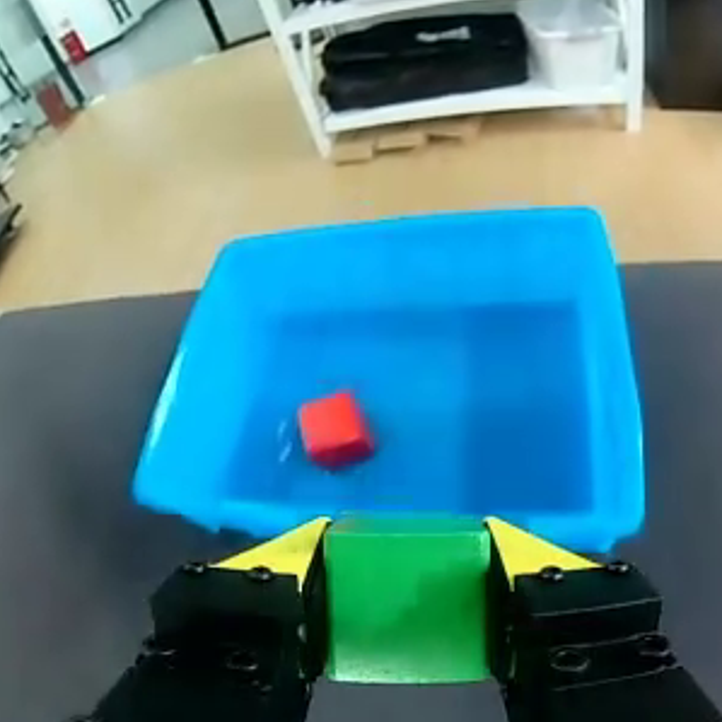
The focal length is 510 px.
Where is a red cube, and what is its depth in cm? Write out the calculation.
Pixel: (336, 438)
Endpoints: (322, 400), (347, 468)
Apparent size = √((347 − 322)² + (468 − 400)²) = 72 px
Actual size ≈ 3.8 cm
Distance = focal length × actual size / apparent size = 510 × 3.8 / 72 = 26.9 cm
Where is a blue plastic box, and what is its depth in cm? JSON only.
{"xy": [476, 334], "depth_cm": 30.7}
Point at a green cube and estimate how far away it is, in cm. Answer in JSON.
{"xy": [406, 575], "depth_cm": 9.4}
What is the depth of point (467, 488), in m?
0.254
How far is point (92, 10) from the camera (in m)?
2.523
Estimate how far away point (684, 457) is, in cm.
23.9
